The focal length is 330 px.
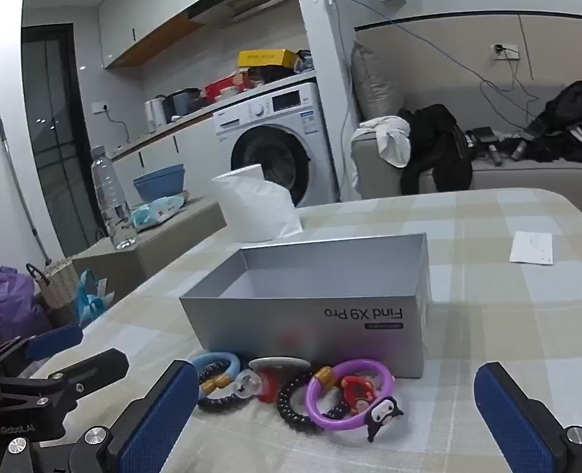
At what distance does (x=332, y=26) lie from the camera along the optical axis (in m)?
1.312

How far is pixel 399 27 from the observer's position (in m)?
1.593

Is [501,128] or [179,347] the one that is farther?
[501,128]

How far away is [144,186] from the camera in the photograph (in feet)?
2.814

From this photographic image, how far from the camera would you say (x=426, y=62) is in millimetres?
1595

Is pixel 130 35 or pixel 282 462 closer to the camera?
pixel 282 462

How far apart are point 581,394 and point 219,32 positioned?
2657mm

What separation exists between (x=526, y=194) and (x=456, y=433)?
1.579ft

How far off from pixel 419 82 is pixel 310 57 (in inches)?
25.81

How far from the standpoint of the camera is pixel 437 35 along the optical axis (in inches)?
59.49

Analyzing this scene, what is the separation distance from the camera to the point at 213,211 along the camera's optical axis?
767 mm

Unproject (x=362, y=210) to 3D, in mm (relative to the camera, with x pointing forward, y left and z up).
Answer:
(573, -126, 47)

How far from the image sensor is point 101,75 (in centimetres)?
211.8

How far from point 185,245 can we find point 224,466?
567mm

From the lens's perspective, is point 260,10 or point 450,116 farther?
point 260,10

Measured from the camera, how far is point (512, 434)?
0.062 m

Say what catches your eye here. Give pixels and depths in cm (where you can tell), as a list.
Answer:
- black-and-white figure charm (383, 416): 14.8 cm
- purple bangle (350, 397)
- open grey box (318, 309): 19.7 cm
- white paper slip (533, 248): 29.0 cm
- light blue bangle (219, 363)
- toilet paper roll (257, 210): 55.2 cm

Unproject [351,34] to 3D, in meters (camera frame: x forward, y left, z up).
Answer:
(1.592, -0.297, 1.153)
